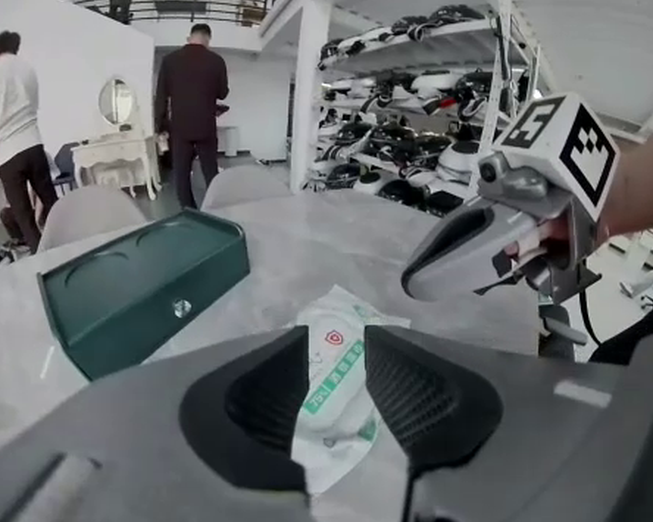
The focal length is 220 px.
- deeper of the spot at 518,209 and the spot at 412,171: The spot at 412,171.
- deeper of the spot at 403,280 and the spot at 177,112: The spot at 177,112.
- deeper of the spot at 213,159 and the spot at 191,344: The spot at 213,159.
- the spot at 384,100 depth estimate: 115.4 centimeters.
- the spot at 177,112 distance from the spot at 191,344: 192.0 centimeters.
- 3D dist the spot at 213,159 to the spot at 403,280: 209.6 centimeters.
